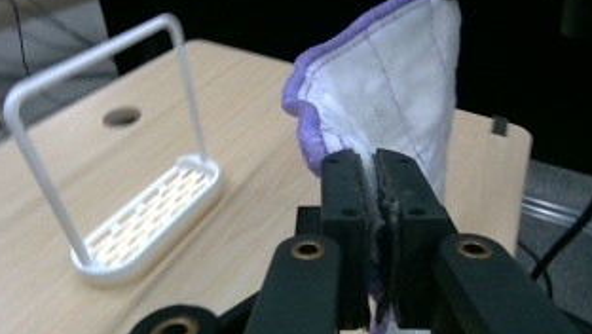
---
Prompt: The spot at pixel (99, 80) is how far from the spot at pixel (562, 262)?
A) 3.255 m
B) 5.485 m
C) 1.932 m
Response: C) 1.932 m

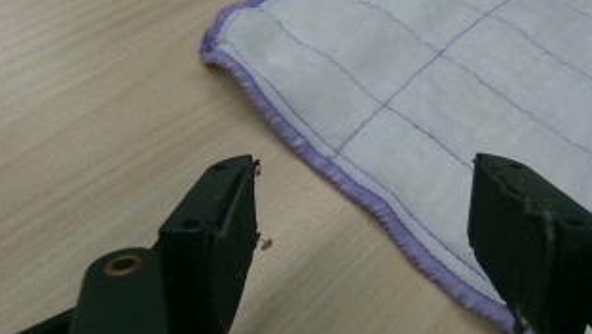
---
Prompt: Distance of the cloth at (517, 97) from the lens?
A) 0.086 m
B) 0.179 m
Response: B) 0.179 m

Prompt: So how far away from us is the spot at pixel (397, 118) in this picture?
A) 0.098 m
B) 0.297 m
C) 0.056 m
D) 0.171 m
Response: D) 0.171 m

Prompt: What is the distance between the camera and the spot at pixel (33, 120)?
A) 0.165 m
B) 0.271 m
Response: A) 0.165 m

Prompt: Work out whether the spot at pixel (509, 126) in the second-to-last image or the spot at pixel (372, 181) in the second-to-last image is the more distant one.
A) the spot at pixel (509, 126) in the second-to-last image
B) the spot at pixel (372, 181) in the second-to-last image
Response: A) the spot at pixel (509, 126) in the second-to-last image

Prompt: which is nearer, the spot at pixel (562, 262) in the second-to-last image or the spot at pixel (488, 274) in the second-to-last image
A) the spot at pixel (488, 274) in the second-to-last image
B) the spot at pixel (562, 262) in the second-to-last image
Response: A) the spot at pixel (488, 274) in the second-to-last image

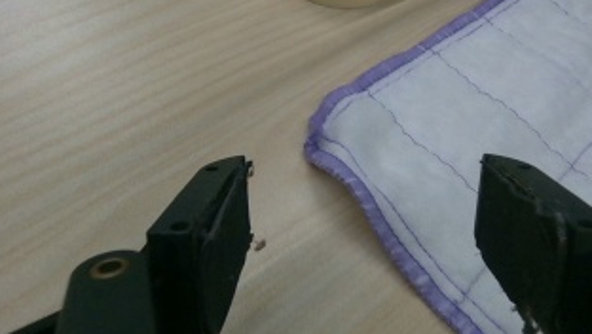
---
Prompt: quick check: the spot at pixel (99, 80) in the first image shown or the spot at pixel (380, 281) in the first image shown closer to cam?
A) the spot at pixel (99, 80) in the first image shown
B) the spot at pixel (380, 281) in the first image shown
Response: B) the spot at pixel (380, 281) in the first image shown

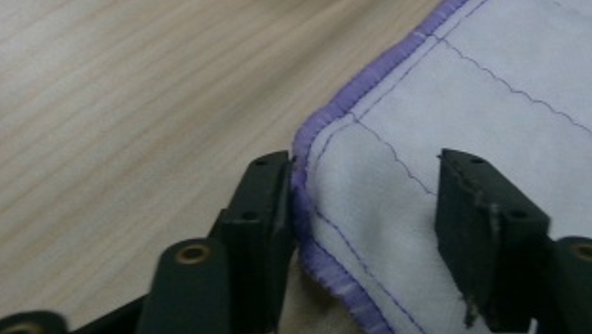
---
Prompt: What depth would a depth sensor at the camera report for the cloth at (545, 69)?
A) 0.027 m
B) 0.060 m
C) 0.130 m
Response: C) 0.130 m

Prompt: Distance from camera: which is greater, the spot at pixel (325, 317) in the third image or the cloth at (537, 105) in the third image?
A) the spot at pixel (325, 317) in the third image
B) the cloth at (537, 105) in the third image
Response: B) the cloth at (537, 105) in the third image

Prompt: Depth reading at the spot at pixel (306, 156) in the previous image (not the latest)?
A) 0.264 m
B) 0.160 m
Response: B) 0.160 m

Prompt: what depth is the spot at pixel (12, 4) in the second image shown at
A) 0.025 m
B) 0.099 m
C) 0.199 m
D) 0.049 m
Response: C) 0.199 m

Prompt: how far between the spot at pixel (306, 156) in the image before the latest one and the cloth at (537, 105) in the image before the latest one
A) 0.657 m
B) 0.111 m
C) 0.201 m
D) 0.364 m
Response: B) 0.111 m

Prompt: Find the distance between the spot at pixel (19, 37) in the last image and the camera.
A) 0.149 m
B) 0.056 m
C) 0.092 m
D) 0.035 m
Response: A) 0.149 m

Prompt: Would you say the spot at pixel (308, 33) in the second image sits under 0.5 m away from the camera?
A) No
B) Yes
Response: B) Yes

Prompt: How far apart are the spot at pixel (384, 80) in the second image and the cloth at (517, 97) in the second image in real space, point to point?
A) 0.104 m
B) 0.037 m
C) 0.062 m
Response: C) 0.062 m

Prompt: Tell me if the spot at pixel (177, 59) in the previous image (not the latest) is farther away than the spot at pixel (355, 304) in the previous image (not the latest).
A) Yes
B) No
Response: A) Yes

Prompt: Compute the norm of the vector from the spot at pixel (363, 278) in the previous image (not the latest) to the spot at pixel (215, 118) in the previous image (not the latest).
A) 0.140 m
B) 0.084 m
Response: B) 0.084 m

